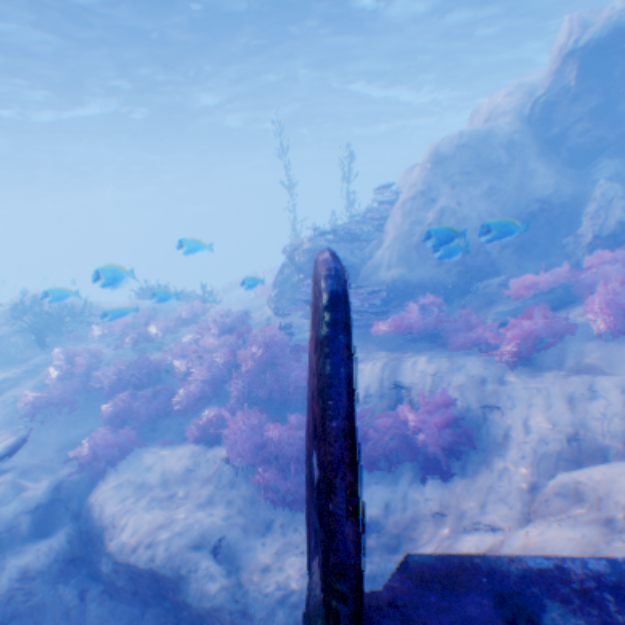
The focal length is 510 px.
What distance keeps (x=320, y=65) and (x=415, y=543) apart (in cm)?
2640

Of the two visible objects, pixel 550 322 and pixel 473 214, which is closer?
pixel 550 322

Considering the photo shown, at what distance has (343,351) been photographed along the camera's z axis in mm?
1901

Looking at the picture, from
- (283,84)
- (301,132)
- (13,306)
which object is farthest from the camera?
(301,132)

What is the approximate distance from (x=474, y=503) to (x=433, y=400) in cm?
200

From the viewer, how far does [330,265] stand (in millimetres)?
2142

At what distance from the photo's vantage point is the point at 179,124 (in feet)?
116

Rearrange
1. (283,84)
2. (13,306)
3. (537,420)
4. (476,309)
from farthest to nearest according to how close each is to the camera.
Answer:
(283,84) → (13,306) → (476,309) → (537,420)

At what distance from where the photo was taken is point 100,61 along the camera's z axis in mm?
23263

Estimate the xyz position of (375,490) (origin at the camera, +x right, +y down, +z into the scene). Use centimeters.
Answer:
(106, 316, 883)

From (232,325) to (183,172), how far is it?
42744 millimetres

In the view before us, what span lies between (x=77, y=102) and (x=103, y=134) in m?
7.12

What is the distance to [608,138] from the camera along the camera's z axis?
1500 centimetres

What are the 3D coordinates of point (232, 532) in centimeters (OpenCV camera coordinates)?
(-138, 374, 821)

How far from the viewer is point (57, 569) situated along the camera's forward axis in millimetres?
8257

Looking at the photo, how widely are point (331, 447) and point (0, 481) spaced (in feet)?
36.5

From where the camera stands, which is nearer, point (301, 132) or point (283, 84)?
point (283, 84)

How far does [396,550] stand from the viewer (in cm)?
753

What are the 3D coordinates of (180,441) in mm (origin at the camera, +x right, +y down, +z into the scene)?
(-3120, 3049, 11527)

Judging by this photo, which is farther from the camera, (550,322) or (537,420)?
(550,322)

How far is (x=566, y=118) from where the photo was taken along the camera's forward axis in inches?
598

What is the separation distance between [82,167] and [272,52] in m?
25.7

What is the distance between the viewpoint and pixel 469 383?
9.42 m
